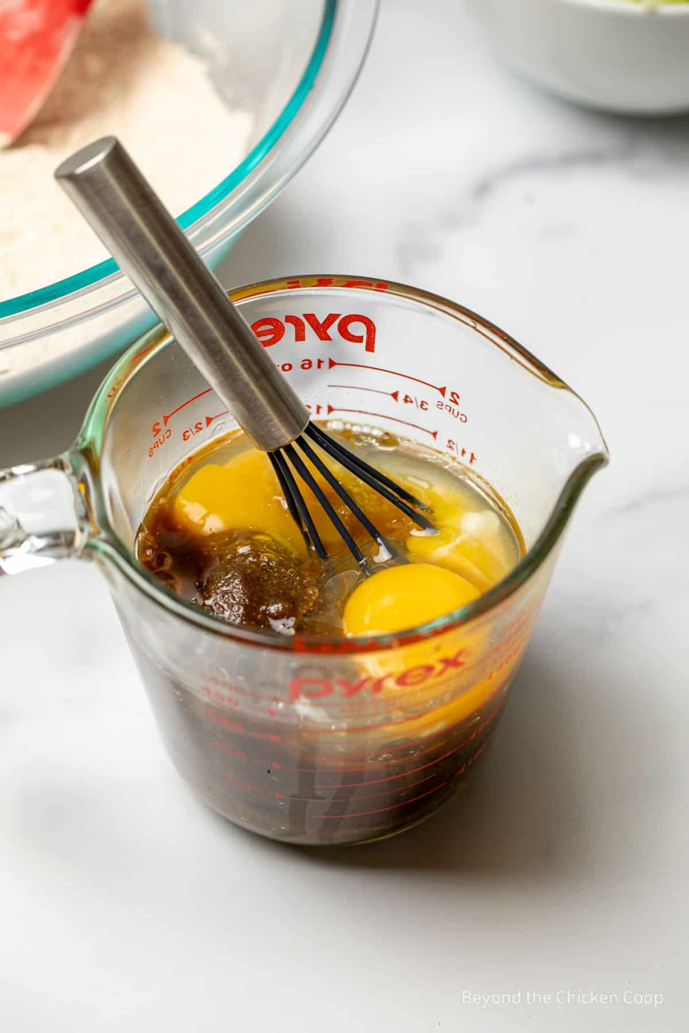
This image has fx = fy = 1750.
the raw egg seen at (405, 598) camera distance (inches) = 17.9
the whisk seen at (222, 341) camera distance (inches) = 16.7
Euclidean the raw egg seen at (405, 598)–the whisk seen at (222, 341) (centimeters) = 8.4
